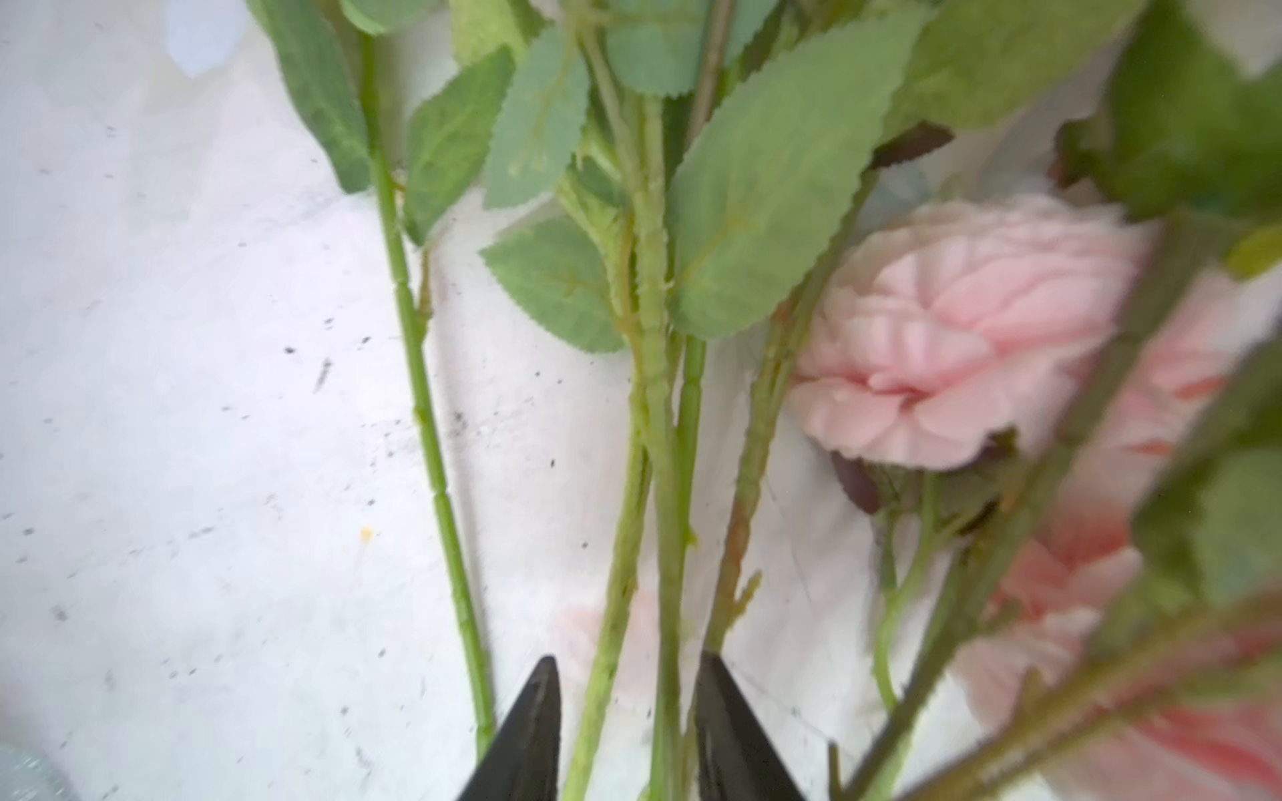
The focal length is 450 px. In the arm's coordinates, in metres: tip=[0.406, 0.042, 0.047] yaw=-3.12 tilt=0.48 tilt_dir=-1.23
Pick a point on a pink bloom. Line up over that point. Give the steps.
Pink bloom: at (1079, 557)
Where the gripper would land: (651, 604)
Offset right in the picture ≈ 0.083 m
Offset up in the picture ≈ 0.027 m
Picture right, in the arm's axes = (cos(yaw), sin(yaw)) = (cos(-3.12), sin(-3.12)) = (-1.000, -0.022)
Picture up, in the arm's axes = (-sin(yaw), cos(yaw)) = (0.022, -1.000)
Move = offset right × picture right + offset up × picture up = 0.083 × (-1.000, -0.022) + 0.027 × (0.022, -1.000) = (-0.082, -0.029) m
Goal = tip + move = (0.406, 0.042) + (-0.082, -0.029) = (0.324, 0.013) m
Length of the move = √((-0.082)² + (-0.029)²) = 0.087 m
Lined up before moving (within 0.02 m)? 0.087 ≥ 0.02, so no
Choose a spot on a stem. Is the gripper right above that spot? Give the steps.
Stem: at (411, 329)
Where the gripper would land: (651, 604)
Offset right in the picture ≈ -0.068 m
Offset up in the picture ≈ 0.073 m
Picture right, in the arm's axes = (cos(yaw), sin(yaw)) = (cos(-3.12), sin(-3.12)) = (-1.000, -0.022)
Picture up, in the arm's axes = (-sin(yaw), cos(yaw)) = (0.022, -1.000)
Move = offset right × picture right + offset up × picture up = -0.068 × (-1.000, -0.022) + 0.073 × (0.022, -1.000) = (0.070, -0.072) m
Goal = tip + move = (0.406, 0.042) + (0.070, -0.072) = (0.476, -0.030) m
Length of the move = √(0.070² + (-0.072)²) = 0.100 m
Lined up (within 0.02 m)? 0.100 ≥ 0.02, so no
